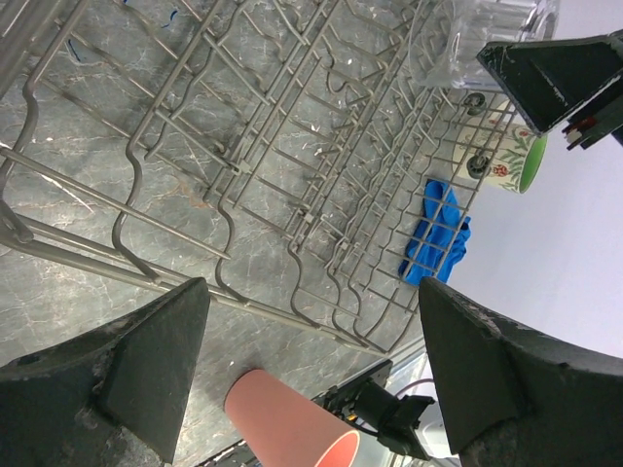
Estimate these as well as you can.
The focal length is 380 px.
Please estimate the fingertips' distance from the grey dish rack at (251, 146). Use cm. -> 18.3 centimetres.
Tell me which way, left or right, the TCP should go for the salmon-pink tumbler at (288, 430). -> Left.
